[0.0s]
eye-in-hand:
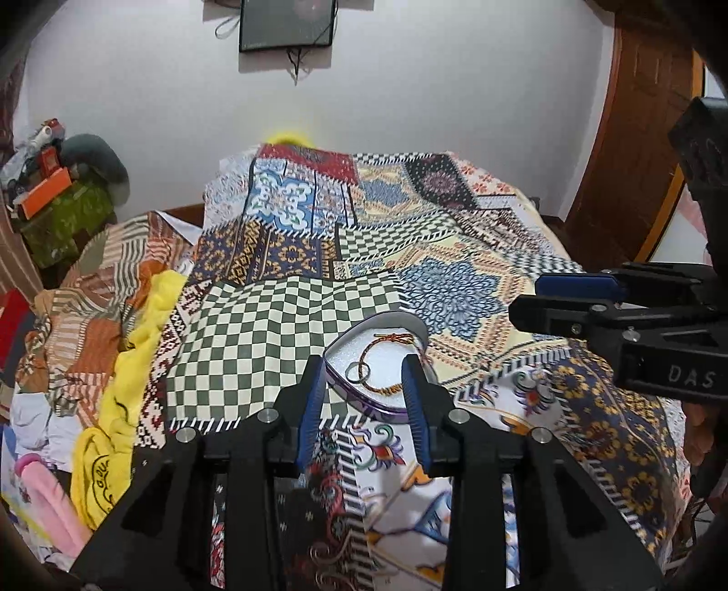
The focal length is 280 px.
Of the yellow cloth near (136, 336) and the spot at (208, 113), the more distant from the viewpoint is the spot at (208, 113).
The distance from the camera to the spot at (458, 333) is 287 millimetres.
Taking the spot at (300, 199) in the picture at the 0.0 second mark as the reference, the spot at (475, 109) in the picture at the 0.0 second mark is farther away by 712 millimetres.
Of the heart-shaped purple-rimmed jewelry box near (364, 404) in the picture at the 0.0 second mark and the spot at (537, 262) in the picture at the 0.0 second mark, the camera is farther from the spot at (537, 262) in the picture at the 0.0 second mark.
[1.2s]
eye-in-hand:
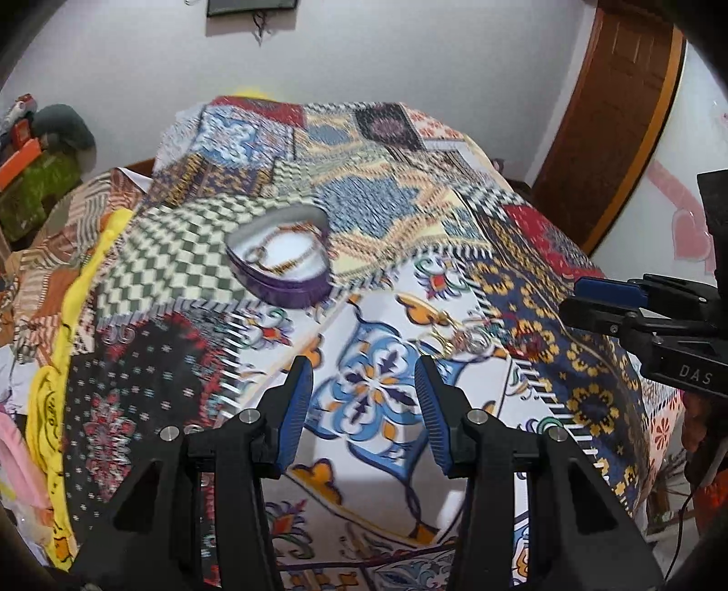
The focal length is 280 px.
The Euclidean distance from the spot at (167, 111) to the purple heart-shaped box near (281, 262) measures 1395 millimetres.
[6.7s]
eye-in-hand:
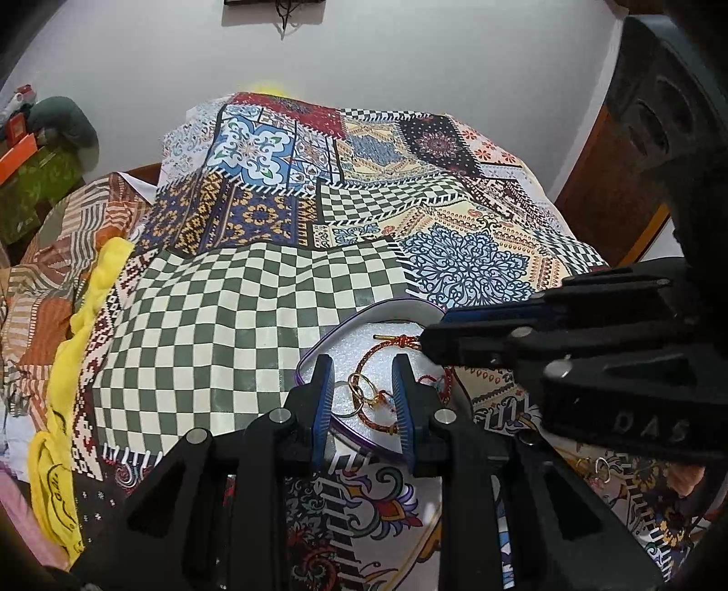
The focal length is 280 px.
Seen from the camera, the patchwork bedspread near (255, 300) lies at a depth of 195 millimetres.
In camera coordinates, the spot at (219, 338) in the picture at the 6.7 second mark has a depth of 162 millimetres.
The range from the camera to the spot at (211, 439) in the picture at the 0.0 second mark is 62 millimetres.
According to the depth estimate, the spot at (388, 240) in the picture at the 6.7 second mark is 272 millimetres from the camera.
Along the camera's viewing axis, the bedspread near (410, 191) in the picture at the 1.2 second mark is 336 millimetres out.
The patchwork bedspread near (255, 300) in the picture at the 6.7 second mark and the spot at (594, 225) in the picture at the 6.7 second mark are 2121 millimetres apart.
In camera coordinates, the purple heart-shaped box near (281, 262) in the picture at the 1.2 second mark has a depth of 227 millimetres.
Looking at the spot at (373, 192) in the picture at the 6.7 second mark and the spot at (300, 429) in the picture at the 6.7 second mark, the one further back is the spot at (373, 192) in the picture at the 6.7 second mark.
